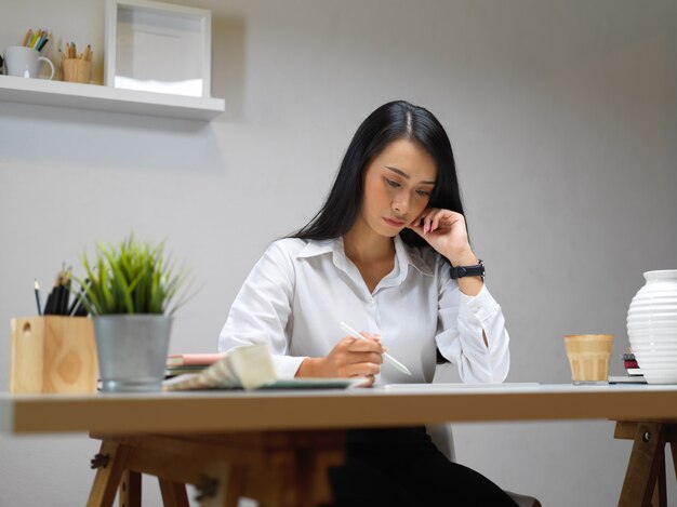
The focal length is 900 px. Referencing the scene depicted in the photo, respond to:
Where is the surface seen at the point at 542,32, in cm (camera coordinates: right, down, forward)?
(87, -94, 382)

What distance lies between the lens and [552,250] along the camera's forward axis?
375 centimetres

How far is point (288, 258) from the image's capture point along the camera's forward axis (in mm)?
2117

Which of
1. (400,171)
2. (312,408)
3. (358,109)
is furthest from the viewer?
(358,109)

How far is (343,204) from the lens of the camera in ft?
7.24

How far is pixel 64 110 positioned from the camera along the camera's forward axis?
2.94 m

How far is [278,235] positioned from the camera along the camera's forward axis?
3.24 meters

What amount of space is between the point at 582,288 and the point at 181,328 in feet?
5.70

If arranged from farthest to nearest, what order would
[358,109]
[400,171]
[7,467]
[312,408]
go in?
1. [358,109]
2. [7,467]
3. [400,171]
4. [312,408]

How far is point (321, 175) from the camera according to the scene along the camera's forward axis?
3.34 m

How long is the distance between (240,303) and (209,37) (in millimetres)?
1392

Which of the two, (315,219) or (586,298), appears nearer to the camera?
(315,219)

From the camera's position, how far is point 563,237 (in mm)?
3789

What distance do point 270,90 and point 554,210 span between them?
1328mm

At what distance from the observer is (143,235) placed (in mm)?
3029

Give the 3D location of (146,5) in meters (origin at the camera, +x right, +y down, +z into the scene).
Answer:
(-0.64, -0.83, 3.00)

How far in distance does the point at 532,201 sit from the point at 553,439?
98 cm

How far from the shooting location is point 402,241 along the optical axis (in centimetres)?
234

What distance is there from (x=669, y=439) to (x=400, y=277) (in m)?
0.71

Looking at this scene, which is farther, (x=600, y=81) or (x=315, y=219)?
(x=600, y=81)

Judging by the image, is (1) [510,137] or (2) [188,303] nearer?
(2) [188,303]

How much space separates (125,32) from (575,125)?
6.37ft

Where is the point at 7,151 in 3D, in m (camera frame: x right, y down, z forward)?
(-1.06, -0.32, 2.86)
